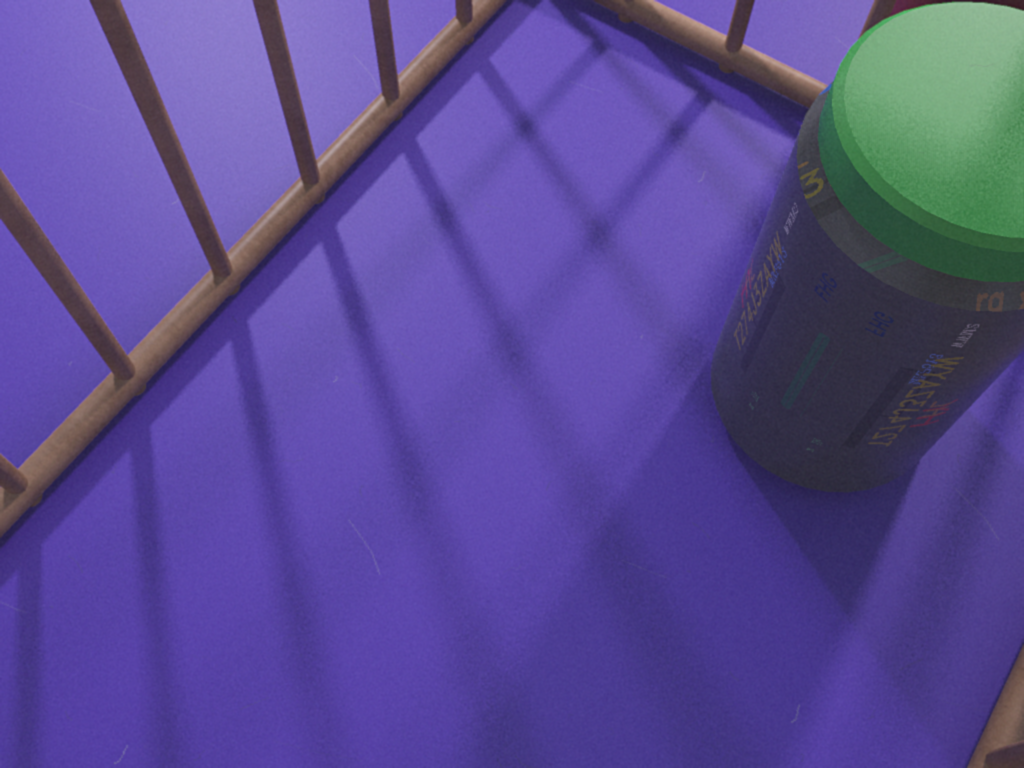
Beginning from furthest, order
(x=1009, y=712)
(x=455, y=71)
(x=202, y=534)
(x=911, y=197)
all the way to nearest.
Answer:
1. (x=455, y=71)
2. (x=202, y=534)
3. (x=1009, y=712)
4. (x=911, y=197)

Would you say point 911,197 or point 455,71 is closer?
point 911,197

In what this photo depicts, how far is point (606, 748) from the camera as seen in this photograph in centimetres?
29.0

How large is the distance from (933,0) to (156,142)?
0.253 meters

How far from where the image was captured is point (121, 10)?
0.802 feet

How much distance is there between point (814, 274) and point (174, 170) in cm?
17.6

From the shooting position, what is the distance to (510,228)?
0.368 m

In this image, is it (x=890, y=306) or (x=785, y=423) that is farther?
(x=785, y=423)

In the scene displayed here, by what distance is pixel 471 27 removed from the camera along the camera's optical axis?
39.7cm

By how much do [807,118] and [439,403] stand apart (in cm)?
14.8

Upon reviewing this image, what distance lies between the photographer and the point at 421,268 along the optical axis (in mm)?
360

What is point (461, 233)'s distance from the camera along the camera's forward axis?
366 mm

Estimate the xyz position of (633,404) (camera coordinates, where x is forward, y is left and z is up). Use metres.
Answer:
(0.338, -0.039, -0.007)

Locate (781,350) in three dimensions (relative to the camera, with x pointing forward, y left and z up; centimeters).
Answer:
(27.2, -7.0, 0.9)

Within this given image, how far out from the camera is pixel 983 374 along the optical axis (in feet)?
0.830

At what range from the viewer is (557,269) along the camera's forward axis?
360 millimetres

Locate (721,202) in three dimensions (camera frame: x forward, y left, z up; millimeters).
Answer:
(374, -75, 65)

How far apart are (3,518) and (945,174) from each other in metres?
0.269

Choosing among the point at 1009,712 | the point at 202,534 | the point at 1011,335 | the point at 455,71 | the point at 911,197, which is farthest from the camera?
the point at 455,71

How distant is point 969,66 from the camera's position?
0.225 m

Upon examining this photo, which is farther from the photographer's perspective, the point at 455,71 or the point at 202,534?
the point at 455,71

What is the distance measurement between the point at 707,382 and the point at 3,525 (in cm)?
22.1

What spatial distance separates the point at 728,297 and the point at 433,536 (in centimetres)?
13.0
